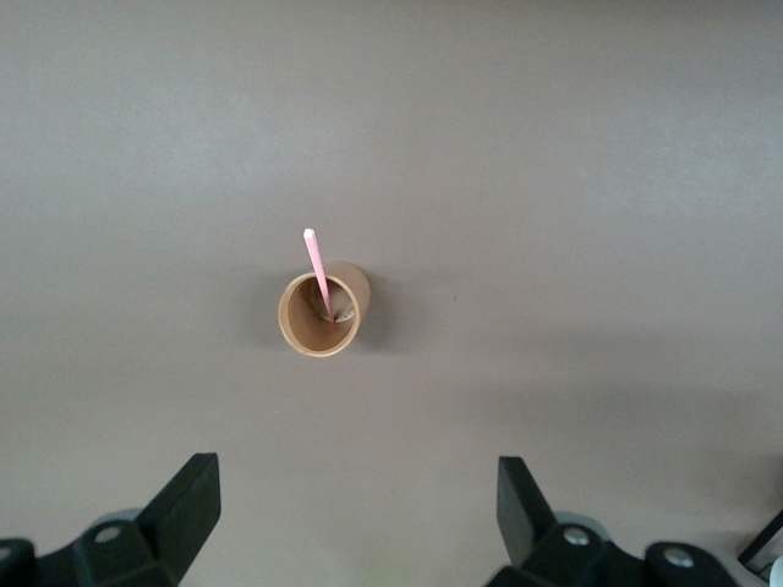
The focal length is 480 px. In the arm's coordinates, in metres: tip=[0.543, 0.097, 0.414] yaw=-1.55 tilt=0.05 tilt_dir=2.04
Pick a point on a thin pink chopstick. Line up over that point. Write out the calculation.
Thin pink chopstick: pixel (311, 241)
Spot straight below the gripper: (398, 297)
Offset right in the image ≈ -0.061 m
Offset up in the image ≈ 0.073 m
Image right, in the arm's axes = (cos(yaw), sin(yaw)) = (cos(-1.55), sin(-1.55)) = (0.021, -1.000)
Image up, in the arm's axes = (-sin(yaw), cos(yaw)) = (1.000, 0.021)
Move = offset right * image right + offset up * image up = -0.061 * (0.021, -1.000) + 0.073 * (1.000, 0.021) = (0.072, 0.063) m
New position = tip + move = (0.543, 0.097) + (0.072, 0.063) = (0.615, 0.160) m
Distance to move = sqrt(0.072^2 + 0.063^2) = 0.096 m
Lined up to begin with (within 0.02 m)? 0.096 >= 0.02, so no
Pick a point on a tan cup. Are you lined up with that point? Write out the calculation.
Tan cup: pixel (308, 330)
Spot straight below the gripper: (398, 297)
Offset right in the image ≈ -0.095 m
Offset up in the image ≈ -0.025 m
Image right, in the arm's axes = (cos(yaw), sin(yaw)) = (cos(-1.55), sin(-1.55)) = (0.021, -1.000)
Image up, in the arm's axes = (-sin(yaw), cos(yaw)) = (1.000, 0.021)
Move = offset right * image right + offset up * image up = -0.095 * (0.021, -1.000) + (-0.025) * (1.000, 0.021) = (-0.027, 0.094) m
New position = tip + move = (0.543, 0.097) + (-0.027, 0.094) = (0.516, 0.191) m
Distance to move = sqrt((-0.027)^2 + 0.094^2) = 0.098 m
Lined up (within 0.02 m)? 0.098 >= 0.02, so no
